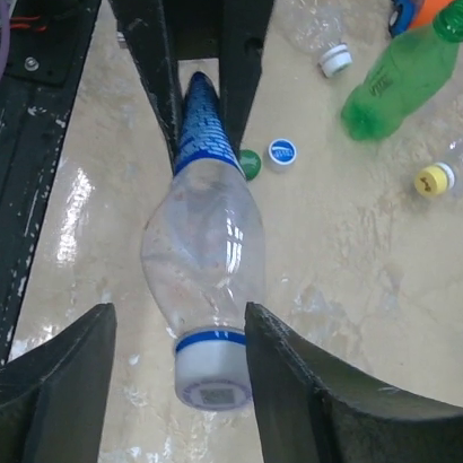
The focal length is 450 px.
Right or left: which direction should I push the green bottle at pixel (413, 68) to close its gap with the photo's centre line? Left
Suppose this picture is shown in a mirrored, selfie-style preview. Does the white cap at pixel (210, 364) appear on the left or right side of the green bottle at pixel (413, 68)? Right
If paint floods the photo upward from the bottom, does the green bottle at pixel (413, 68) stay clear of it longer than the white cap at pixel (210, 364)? Yes
